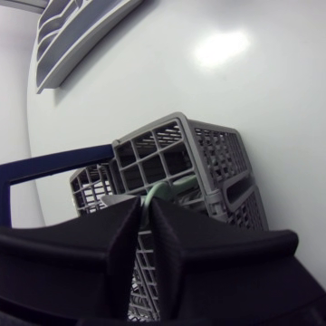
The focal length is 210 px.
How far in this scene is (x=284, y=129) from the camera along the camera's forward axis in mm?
179

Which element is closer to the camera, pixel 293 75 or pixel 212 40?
pixel 293 75

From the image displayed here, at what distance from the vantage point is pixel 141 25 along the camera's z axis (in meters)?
0.272

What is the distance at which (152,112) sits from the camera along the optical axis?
277mm

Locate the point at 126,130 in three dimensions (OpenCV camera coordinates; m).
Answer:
(-0.057, -0.051, 0.311)

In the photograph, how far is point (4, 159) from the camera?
1.807ft

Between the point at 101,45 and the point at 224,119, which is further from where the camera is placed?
the point at 101,45

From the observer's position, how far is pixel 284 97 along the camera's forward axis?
0.175 m

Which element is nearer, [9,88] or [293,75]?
[293,75]

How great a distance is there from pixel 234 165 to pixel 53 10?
643 mm

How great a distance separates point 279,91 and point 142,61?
19.9 cm

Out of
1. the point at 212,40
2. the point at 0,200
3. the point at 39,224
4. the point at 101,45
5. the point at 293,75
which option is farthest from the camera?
the point at 39,224

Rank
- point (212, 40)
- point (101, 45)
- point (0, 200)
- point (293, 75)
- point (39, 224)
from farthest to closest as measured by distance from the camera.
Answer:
point (39, 224) > point (101, 45) > point (212, 40) > point (293, 75) > point (0, 200)

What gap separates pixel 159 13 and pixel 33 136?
562 mm

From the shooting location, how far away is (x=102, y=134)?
34.9cm

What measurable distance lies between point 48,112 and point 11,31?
2.130ft

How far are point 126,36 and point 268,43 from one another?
0.758ft

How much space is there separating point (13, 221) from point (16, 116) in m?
0.391

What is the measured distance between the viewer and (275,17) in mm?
160

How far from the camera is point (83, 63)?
375 millimetres

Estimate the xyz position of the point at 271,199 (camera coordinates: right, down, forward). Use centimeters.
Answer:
(11.6, 4.0, 19.4)

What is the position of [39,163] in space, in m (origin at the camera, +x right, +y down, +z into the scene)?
(-0.074, 0.001, 0.107)

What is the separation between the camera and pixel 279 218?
189mm
